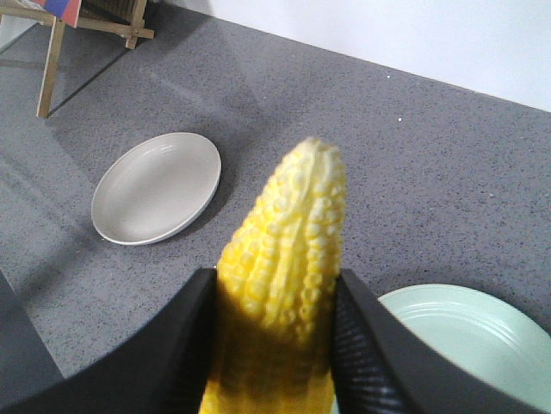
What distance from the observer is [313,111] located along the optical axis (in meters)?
0.619

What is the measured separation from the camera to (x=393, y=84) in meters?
0.603

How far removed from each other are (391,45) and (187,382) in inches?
24.00

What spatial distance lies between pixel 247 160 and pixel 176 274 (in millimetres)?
183

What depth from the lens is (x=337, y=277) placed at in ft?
0.358

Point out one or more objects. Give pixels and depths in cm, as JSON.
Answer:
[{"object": "grey plate", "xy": [156, 185], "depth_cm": 61.4}, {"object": "green plate", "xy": [465, 337], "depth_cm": 37.2}]

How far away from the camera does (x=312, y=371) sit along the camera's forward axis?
10.1cm

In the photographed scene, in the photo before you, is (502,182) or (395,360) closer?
(395,360)

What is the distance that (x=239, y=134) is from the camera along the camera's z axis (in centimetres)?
63.7

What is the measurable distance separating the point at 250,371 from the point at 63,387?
0.044 m

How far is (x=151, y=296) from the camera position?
511 mm

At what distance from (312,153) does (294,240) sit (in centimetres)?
2.3

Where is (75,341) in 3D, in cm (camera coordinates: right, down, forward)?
(-24.1, 17.3, 50.5)

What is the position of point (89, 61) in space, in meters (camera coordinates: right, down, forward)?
(-0.401, -0.279, 0.906)

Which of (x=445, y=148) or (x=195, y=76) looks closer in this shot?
(x=445, y=148)

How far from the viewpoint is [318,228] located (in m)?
0.105

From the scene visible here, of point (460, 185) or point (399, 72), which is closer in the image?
point (460, 185)

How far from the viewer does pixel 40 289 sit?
57.1 cm
